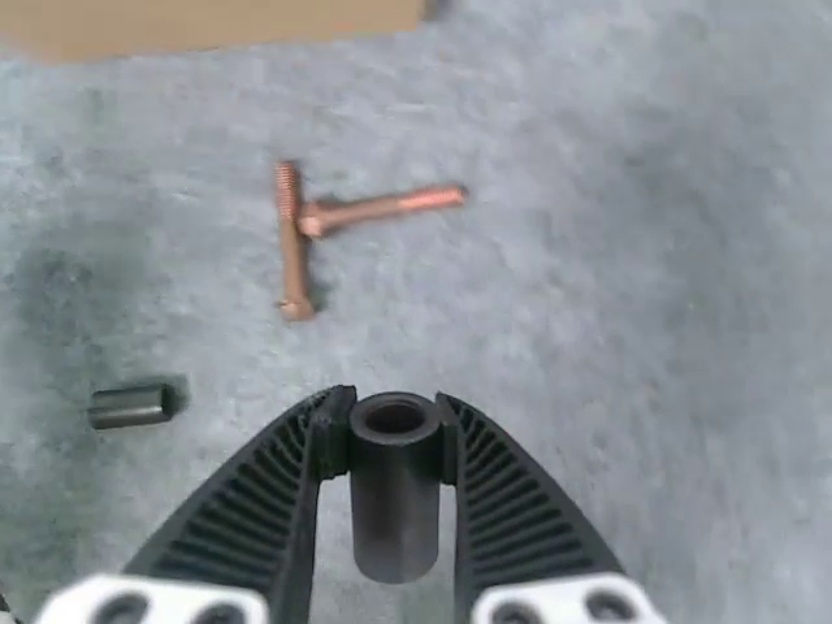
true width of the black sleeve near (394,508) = 1.9 centimetres
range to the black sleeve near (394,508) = 12.3 centimetres
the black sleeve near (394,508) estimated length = 4.2 centimetres
